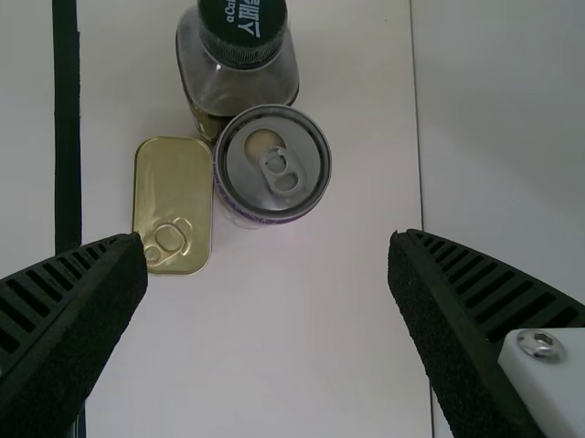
[request] For the spot at pixel [410, 83] and the spot at pixel [46, 132], whose distance to the camera is larger?
A. the spot at pixel [410, 83]
B. the spot at pixel [46, 132]
[reply] A.
[request] For the spot at pixel [268, 58] and the spot at pixel [385, 123], whose distance to the camera is larger?
A. the spot at pixel [385, 123]
B. the spot at pixel [268, 58]
[reply] A.
[request] For the spot at pixel [463, 355] and the spot at pixel [104, 324], whose distance to the camera is larger?
A. the spot at pixel [104, 324]
B. the spot at pixel [463, 355]
[reply] A.
[request] Depth reading at the spot at pixel [474, 299]?
A. 16.8 centimeters
B. 3.8 centimeters
C. 8.0 centimeters
D. 35.6 centimeters
[reply] C.
[request] Can you estimate how far the spot at pixel [474, 299] is from the spot at pixel [385, 123]?
A. 28.7 centimeters
B. 13.3 centimeters
[reply] A.
